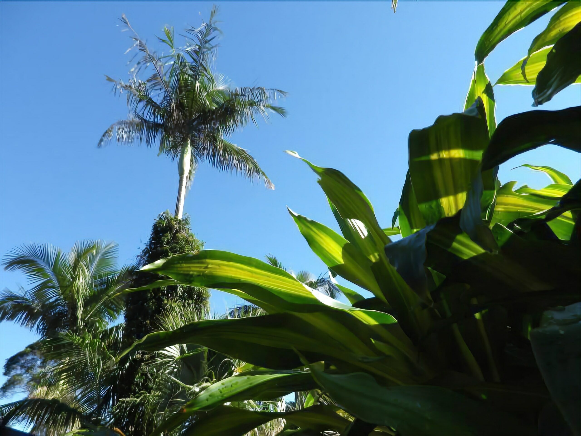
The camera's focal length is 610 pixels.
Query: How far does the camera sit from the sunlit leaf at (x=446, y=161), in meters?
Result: The sunlit leaf at (x=446, y=161) lies at roughly 1.102 m from the camera.
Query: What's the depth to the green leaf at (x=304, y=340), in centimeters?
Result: The green leaf at (x=304, y=340) sits 111.0 cm from the camera.
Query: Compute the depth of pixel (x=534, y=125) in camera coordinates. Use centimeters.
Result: Pixel (x=534, y=125) appears at a camera distance of 93.5 cm.
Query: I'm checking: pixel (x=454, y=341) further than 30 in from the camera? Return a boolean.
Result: True
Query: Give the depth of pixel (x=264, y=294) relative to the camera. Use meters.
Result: From the lens, pixel (x=264, y=294) is about 1.128 m away.
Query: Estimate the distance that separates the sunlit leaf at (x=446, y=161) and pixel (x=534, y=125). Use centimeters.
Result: The real-world distance between the sunlit leaf at (x=446, y=161) and pixel (x=534, y=125) is approximately 19.4 cm.
